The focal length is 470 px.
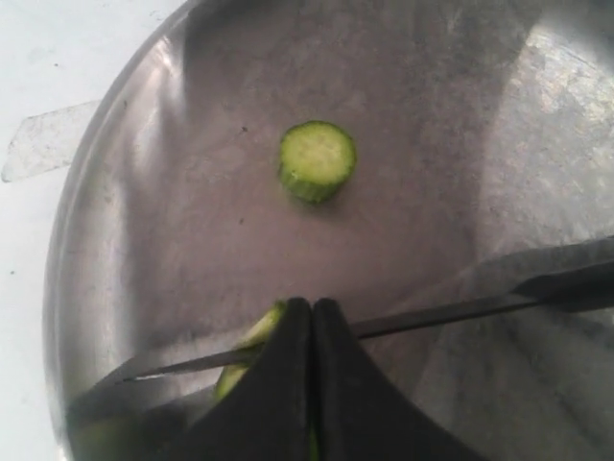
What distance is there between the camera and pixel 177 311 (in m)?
0.141

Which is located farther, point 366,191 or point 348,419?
point 366,191

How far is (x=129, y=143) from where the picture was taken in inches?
5.90

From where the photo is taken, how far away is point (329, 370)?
3.30 inches

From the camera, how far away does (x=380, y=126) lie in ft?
0.553

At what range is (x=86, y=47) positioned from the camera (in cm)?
16.3

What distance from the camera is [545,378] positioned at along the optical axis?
14.9 cm

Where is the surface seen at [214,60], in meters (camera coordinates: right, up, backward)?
(-0.031, 0.051, -0.163)

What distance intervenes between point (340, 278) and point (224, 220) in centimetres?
4.1

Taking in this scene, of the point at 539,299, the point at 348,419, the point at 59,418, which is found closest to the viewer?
the point at 348,419

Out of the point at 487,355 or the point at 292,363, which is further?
the point at 487,355

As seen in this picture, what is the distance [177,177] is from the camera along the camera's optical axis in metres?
0.152

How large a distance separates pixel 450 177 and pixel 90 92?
0.126 meters

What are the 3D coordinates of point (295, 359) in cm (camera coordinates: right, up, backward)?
(-0.2, -2.8, -8.7)

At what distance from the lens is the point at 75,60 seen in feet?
0.530

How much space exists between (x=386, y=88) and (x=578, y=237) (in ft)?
0.279

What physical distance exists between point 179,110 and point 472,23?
0.380ft

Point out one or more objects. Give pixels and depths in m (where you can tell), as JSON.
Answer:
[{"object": "round cut slice", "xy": [317, 159], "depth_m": 0.146}, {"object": "plate", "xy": [145, 192], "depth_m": 0.149}, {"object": "dark knife blade", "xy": [432, 311], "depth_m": 0.151}, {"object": "green vegetable", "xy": [257, 338]}]
